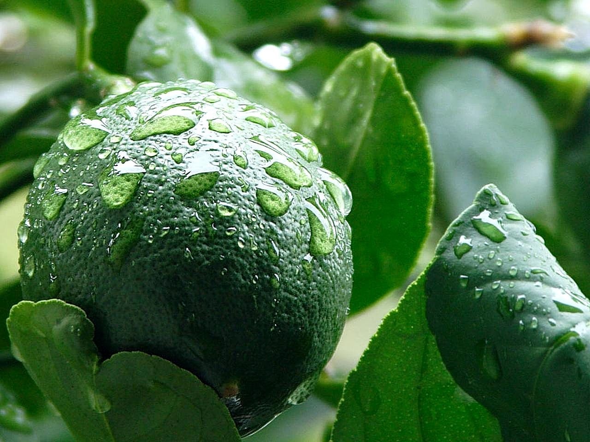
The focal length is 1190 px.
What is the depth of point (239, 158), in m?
0.188
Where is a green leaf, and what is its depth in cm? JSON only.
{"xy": [376, 168], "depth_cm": 22.1}
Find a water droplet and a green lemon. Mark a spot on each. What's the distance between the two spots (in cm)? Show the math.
Water droplet: at (162, 126), depth ≈ 19.1 cm
Green lemon: at (196, 239), depth ≈ 18.1 cm
Difference across the image ≈ 1.9 cm
Depth difference = 19.1 - 18.1 = 1.0 cm
Distance = √(difference across the image² + depth difference²) = √(1.9² + 1.0²) = 2.1 cm
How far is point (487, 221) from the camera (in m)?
0.193
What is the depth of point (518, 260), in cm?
18.8
